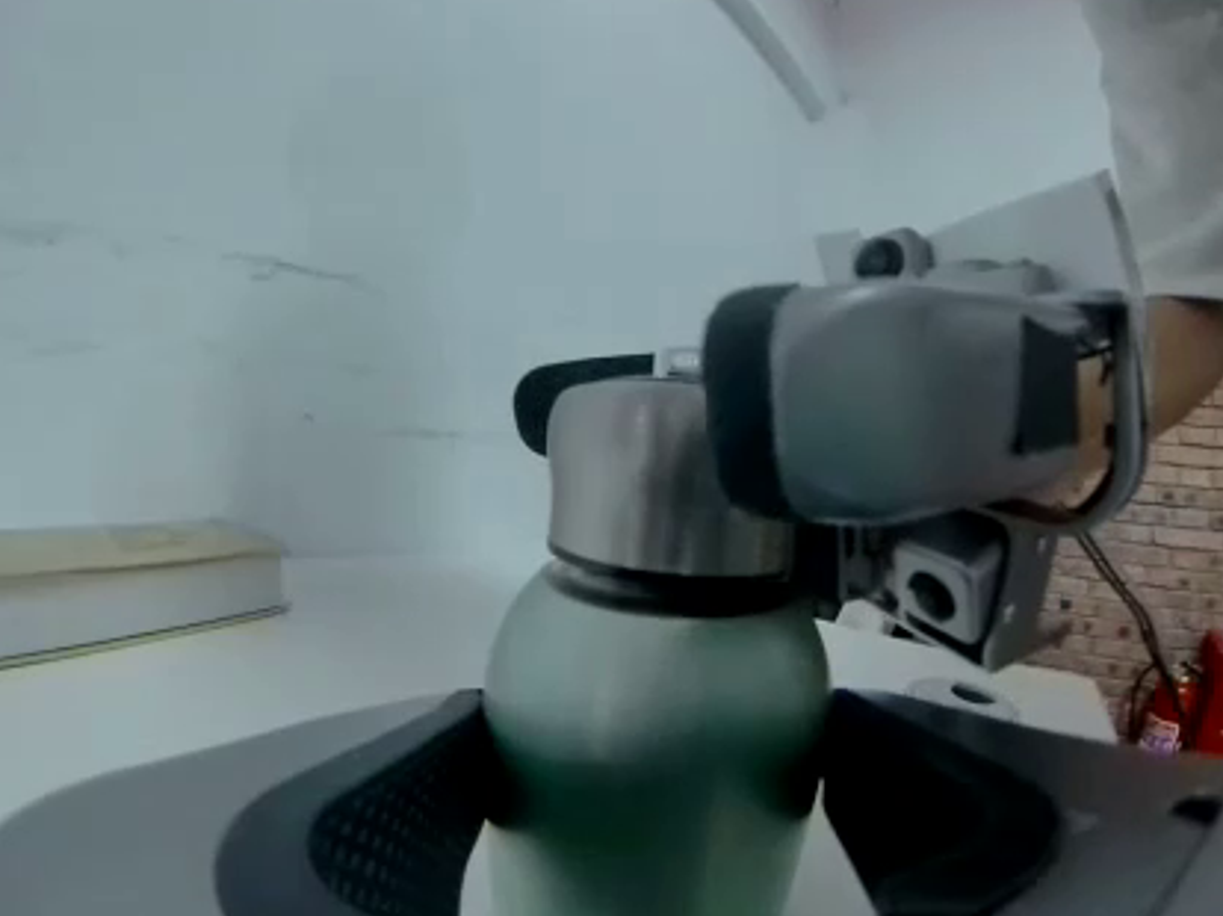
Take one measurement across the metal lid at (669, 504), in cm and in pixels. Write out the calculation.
Physical span ≈ 3.8 cm
Edge pixels: (669, 379), (669, 574)
Span in pixels = 574 − 379 = 195 px
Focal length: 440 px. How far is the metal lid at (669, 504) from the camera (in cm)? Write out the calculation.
Distance from the camera = focal length × physical span ÷ span in pixels = 440 × 3.8 ÷ 195 = 8.6 cm
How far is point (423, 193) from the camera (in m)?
0.44
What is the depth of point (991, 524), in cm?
11.2
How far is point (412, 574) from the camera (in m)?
0.39
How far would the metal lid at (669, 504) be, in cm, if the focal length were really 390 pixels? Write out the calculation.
Distance from the camera = focal length × physical span ÷ span in pixels = 390 × 3.8 ÷ 195 = 7.6 cm
